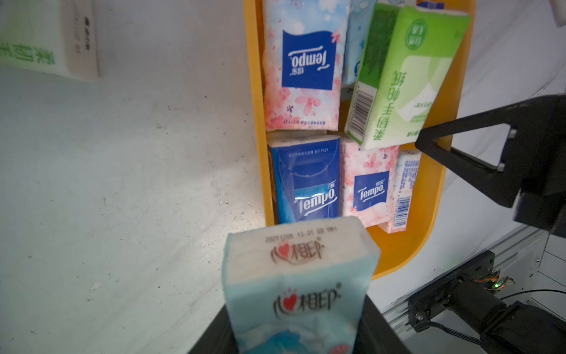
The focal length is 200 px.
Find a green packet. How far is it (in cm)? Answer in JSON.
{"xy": [413, 41], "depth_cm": 10.3}
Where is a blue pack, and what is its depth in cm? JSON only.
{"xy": [303, 160], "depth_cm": 13.5}
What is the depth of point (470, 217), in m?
0.333
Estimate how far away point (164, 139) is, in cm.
15.6
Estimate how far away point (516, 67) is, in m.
0.259
